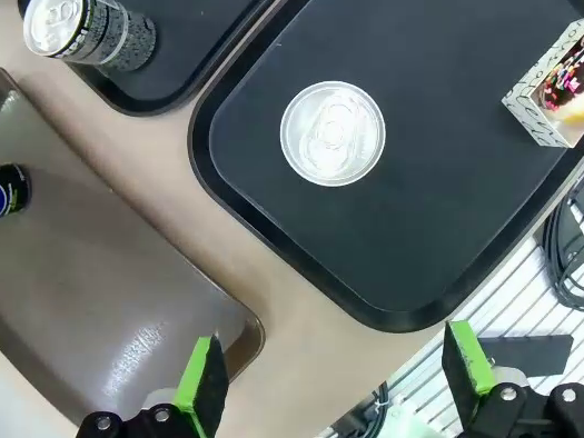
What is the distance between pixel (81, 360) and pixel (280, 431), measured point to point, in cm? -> Roughly 22.9 centimetres.
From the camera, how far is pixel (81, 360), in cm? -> Roughly 38.7 centimetres.
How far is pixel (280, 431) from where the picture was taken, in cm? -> Roughly 37.1 centimetres.
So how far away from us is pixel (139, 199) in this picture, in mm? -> Roughly 339 millimetres.
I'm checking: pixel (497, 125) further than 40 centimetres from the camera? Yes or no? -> No.
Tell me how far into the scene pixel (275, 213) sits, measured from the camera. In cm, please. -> Roughly 32.3 centimetres.
